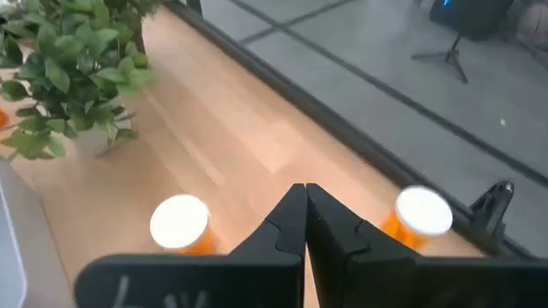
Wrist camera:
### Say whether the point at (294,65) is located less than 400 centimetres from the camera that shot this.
Yes.

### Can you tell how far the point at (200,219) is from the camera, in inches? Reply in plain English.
The point at (200,219) appears at a camera distance of 9.1 inches.

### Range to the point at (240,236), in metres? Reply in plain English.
The point at (240,236) lies at roughly 0.296 metres from the camera.

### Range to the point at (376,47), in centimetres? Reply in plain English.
The camera is separated from the point at (376,47) by 205.5 centimetres.

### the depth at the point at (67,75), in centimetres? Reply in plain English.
In camera coordinates, the point at (67,75) has a depth of 25.8 centimetres.

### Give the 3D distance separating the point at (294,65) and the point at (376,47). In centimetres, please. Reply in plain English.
Between the point at (294,65) and the point at (376,47), the distance is 65.2 centimetres.

